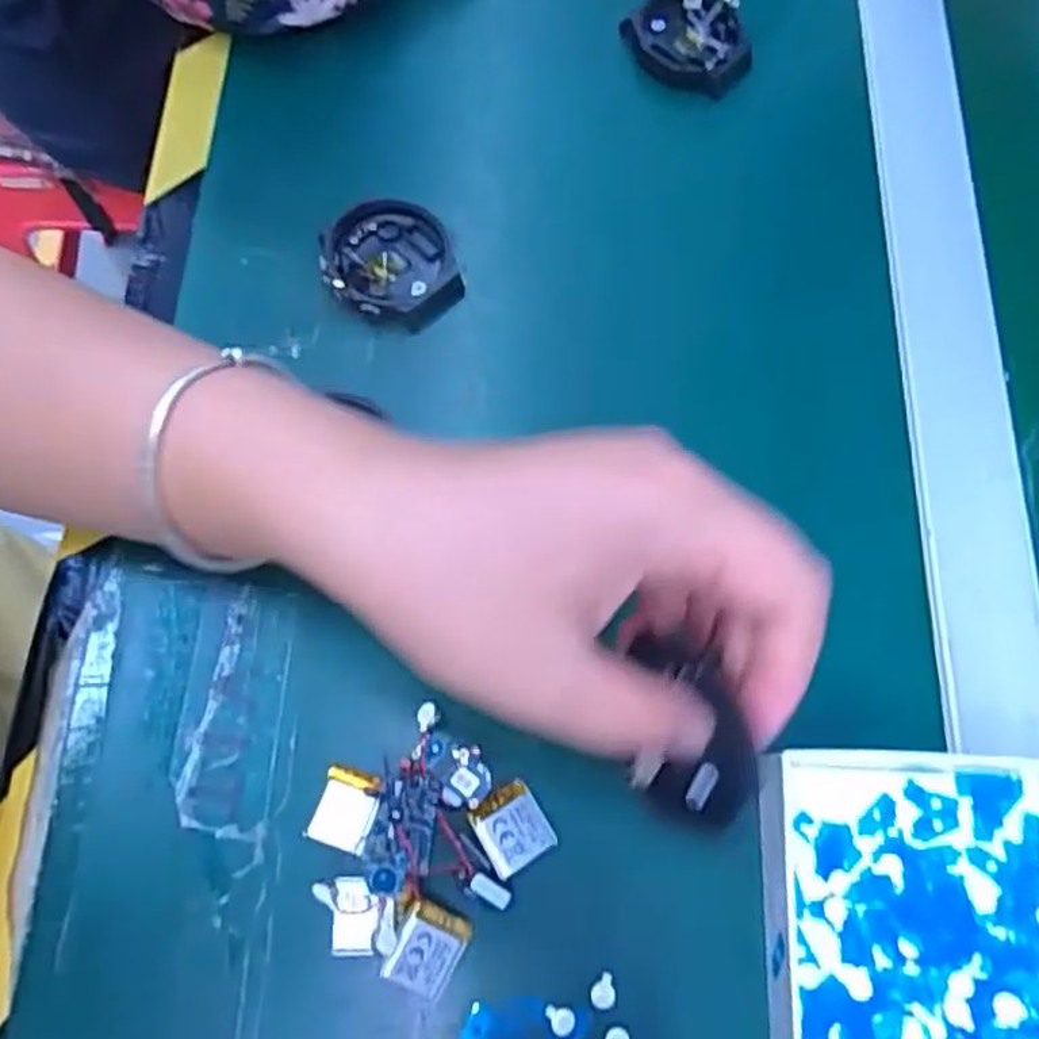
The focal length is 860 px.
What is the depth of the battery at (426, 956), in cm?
25.3
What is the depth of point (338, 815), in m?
0.265
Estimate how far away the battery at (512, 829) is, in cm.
26.9
